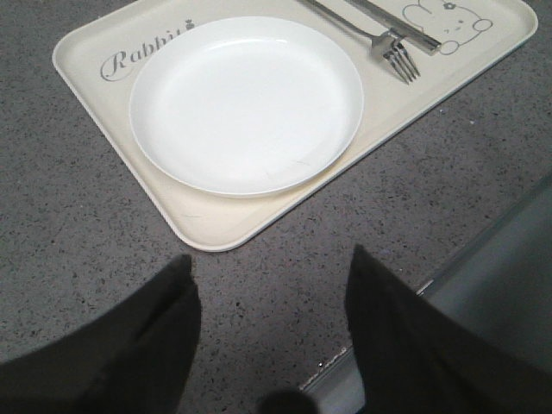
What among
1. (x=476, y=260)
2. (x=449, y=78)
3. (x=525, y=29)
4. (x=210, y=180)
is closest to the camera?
(x=476, y=260)

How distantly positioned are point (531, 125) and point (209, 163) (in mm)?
255

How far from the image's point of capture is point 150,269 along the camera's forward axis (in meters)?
0.285

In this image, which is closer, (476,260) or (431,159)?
(476,260)

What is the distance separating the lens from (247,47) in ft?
1.257

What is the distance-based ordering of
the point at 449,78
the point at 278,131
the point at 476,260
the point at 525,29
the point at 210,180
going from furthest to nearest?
the point at 525,29 → the point at 449,78 → the point at 278,131 → the point at 210,180 → the point at 476,260

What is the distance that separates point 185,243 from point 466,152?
22.0 centimetres

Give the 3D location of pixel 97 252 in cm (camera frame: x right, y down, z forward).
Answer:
(-12.3, 4.4, 29.2)

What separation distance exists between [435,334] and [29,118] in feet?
1.226

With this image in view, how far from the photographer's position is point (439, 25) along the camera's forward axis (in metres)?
0.396

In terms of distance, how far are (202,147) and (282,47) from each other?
0.405ft

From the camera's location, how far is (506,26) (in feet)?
1.287

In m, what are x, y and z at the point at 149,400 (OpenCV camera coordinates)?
(-0.025, 0.041, 0.082)

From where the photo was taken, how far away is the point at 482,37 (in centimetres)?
38.7

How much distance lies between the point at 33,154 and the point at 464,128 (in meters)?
0.341

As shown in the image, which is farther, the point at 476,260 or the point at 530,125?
the point at 530,125

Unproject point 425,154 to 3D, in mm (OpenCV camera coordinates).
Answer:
(114, -25, 325)

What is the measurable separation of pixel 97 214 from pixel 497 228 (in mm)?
282

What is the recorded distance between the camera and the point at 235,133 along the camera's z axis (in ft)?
1.104

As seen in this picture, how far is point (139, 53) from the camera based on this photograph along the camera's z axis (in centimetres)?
38.8

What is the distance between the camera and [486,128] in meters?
0.336

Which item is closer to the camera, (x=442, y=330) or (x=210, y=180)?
(x=442, y=330)

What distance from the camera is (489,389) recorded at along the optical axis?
0.206 feet
